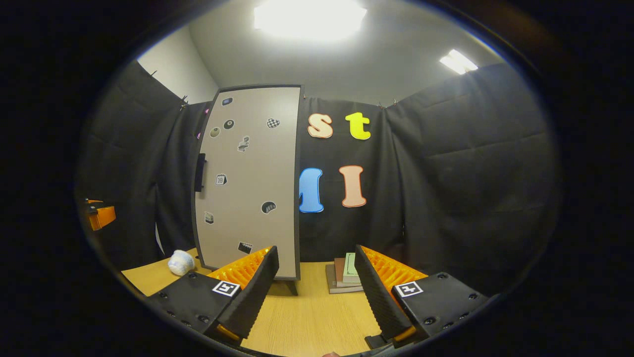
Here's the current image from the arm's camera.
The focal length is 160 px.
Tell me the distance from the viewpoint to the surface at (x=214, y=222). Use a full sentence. The image puts the surface at (x=214, y=222) at a depth of 430 millimeters.
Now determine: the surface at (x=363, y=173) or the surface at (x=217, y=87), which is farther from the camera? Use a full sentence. Comparing how far the surface at (x=363, y=173) and the surface at (x=217, y=87) are from the camera, the farther is the surface at (x=217, y=87).
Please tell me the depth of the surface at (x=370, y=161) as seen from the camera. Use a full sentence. Relative to the camera, the surface at (x=370, y=161) sits at a depth of 1037 millimeters.
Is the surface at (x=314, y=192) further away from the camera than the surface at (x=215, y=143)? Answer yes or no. yes
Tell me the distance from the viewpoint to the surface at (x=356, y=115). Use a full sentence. The range from the camera to the surface at (x=356, y=115) is 1100 millimeters.
